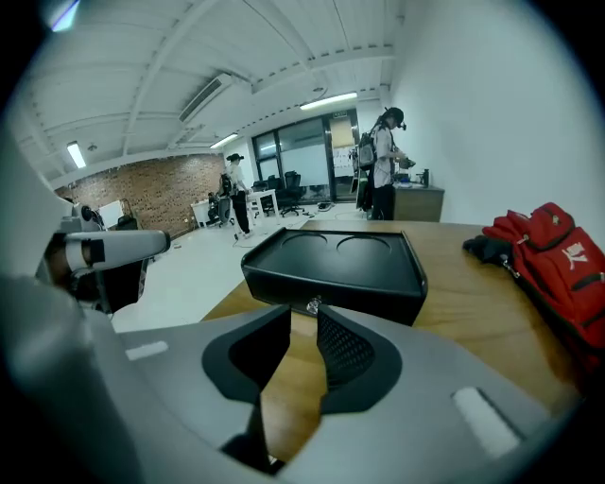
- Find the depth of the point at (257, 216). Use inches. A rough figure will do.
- 143 in
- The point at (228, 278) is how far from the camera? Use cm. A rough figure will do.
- 152 cm
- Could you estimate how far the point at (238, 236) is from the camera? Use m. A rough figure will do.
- 2.64 m
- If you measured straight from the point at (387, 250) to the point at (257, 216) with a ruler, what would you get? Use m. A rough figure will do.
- 3.73 m
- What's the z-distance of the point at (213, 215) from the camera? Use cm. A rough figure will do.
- 381 cm
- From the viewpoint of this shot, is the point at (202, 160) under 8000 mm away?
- Yes
